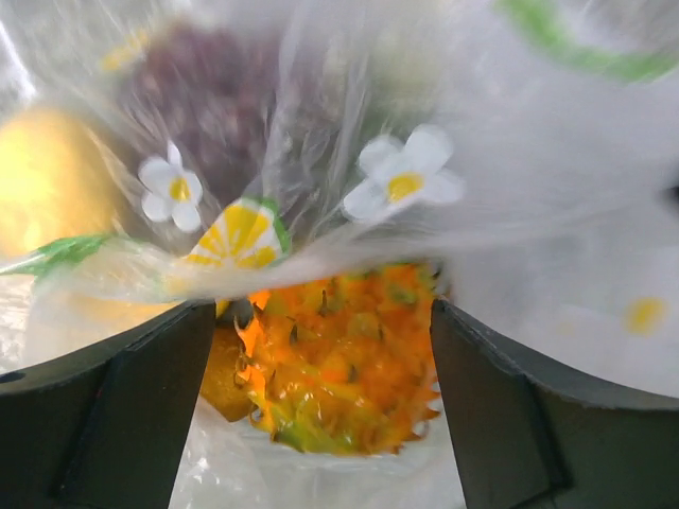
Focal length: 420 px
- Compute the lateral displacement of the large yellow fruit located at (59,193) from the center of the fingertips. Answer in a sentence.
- The side offset from the fingertips to the large yellow fruit located at (59,193) works out to 4.8 inches left.
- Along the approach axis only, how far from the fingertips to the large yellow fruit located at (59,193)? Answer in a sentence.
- Moving straight along its axis, the tool tip reaches the level of the large yellow fruit located at (59,193) after 2.4 inches.
